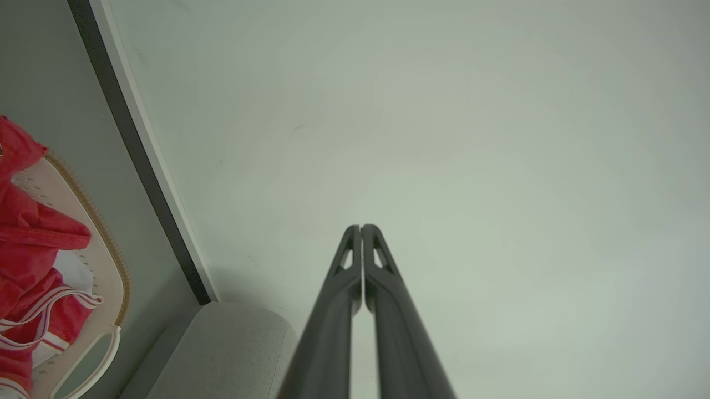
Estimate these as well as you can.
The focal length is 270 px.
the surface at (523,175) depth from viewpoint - 58.0cm
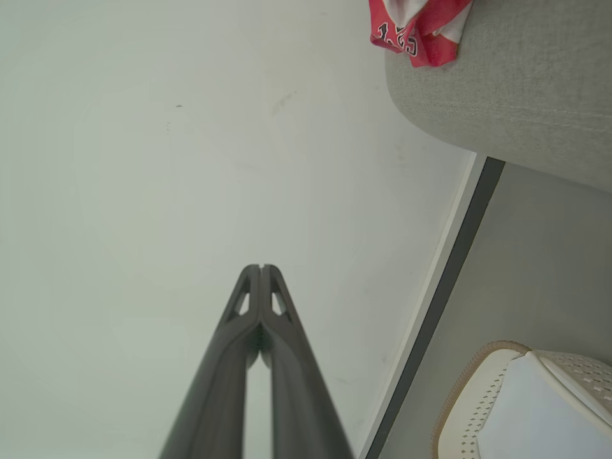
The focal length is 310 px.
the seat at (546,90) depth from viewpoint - 19.9cm
